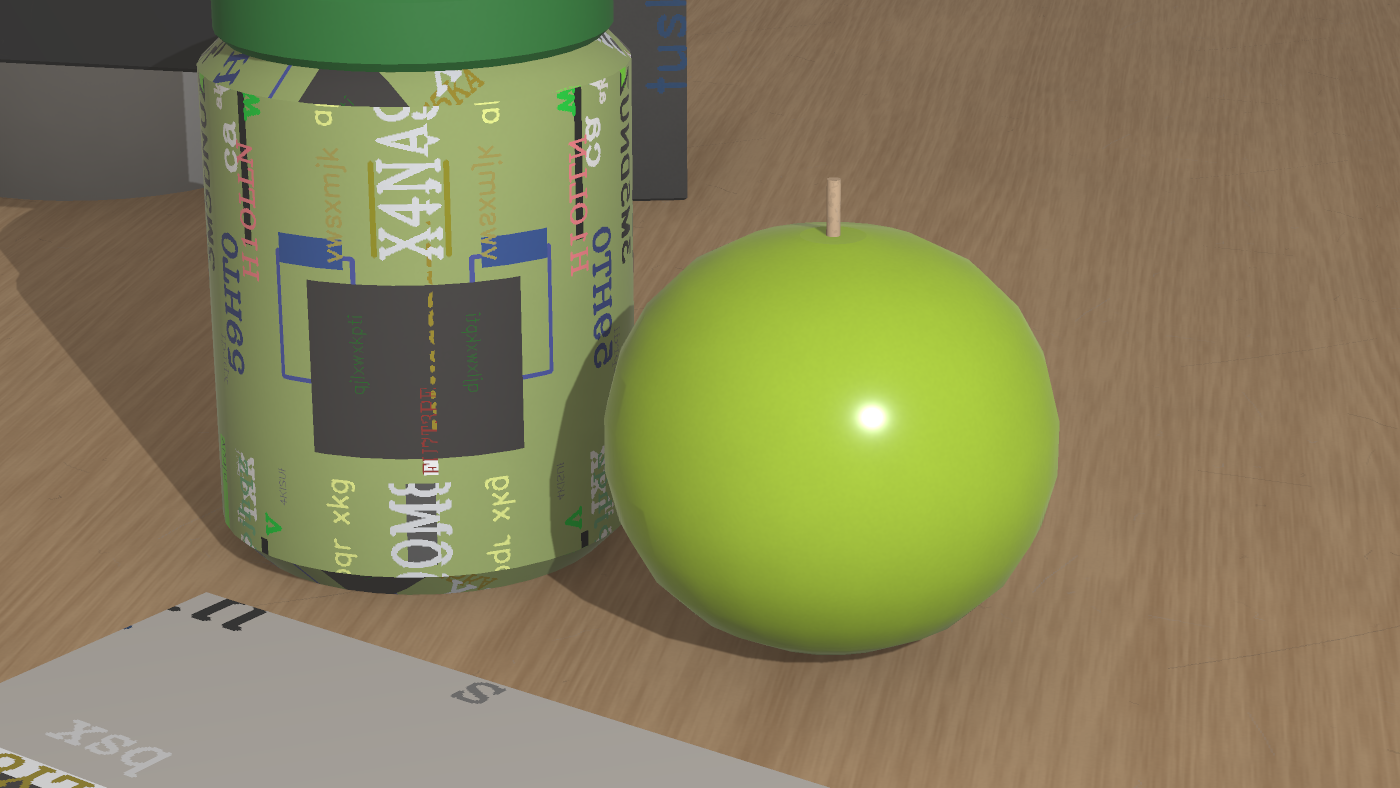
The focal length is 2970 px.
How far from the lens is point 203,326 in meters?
0.725

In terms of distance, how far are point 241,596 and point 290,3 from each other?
0.374 feet

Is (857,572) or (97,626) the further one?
(97,626)

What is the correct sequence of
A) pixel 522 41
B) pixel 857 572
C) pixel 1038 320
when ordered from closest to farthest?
1. pixel 857 572
2. pixel 522 41
3. pixel 1038 320

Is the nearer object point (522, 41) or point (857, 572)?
point (857, 572)

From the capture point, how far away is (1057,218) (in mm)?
816

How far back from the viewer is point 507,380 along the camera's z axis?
54.9 cm

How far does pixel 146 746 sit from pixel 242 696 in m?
0.020

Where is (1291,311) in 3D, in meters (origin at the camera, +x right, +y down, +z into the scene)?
(0.146, -0.020, 0.734)

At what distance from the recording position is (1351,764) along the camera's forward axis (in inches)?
19.48

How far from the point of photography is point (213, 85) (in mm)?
547

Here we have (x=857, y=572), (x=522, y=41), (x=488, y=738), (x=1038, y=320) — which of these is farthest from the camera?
(x=1038, y=320)

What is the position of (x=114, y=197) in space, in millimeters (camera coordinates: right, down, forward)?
(-165, -55, 837)

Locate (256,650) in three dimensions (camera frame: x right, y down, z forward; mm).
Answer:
(-66, 38, 443)

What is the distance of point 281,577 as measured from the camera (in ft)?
1.880

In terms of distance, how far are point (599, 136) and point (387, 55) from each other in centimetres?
4.5

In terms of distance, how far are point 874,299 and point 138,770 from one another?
6.33 inches

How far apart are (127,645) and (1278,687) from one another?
204 millimetres

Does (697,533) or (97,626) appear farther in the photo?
(97,626)

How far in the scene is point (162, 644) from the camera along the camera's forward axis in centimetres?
44.5

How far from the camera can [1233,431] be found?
2.135ft

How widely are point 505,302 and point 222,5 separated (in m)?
0.075

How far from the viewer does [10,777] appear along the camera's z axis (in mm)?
403
